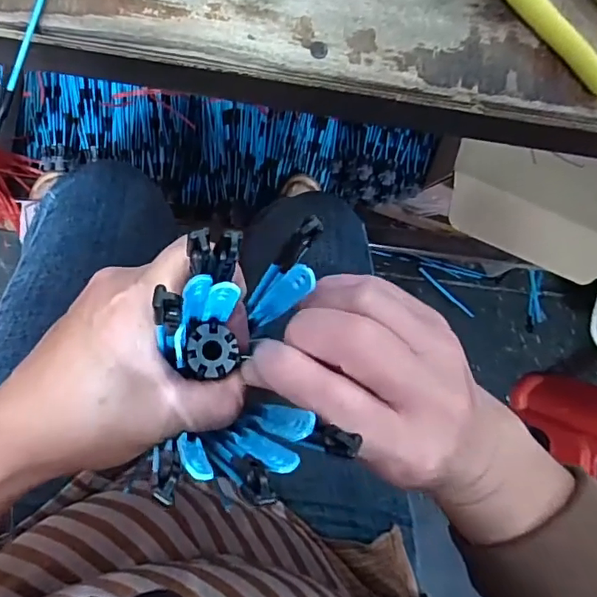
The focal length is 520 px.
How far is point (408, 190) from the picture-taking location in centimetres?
84.0

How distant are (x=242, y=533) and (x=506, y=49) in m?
0.296

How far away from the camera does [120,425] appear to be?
19.9 centimetres

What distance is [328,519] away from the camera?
14.42 inches

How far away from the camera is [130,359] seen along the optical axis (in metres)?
0.194

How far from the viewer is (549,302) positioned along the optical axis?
118.6cm

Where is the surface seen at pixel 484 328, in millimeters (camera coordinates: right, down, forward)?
(375, 53, 1138)

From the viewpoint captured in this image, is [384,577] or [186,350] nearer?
[186,350]

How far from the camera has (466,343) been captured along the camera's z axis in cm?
113.7

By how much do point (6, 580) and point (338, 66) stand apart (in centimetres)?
31.3

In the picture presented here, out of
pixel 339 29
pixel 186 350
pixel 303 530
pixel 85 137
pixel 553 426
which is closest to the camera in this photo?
pixel 186 350

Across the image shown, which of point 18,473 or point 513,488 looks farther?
point 513,488

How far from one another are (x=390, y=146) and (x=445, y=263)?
35.3cm

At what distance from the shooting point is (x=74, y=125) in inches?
27.22

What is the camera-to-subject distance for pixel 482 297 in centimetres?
114.1

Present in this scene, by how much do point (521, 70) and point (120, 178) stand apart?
0.273 m

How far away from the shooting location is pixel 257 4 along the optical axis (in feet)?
0.748

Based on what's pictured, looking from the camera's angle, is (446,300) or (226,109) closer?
(226,109)

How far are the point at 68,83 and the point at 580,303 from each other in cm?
108.6

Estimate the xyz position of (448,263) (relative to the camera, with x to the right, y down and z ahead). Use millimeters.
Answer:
(296, -77, 1091)

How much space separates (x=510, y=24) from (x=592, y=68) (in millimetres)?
44

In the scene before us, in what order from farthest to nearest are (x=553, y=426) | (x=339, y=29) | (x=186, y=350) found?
(x=553, y=426)
(x=339, y=29)
(x=186, y=350)

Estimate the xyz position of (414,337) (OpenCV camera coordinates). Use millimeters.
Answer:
(42, 13, 206)
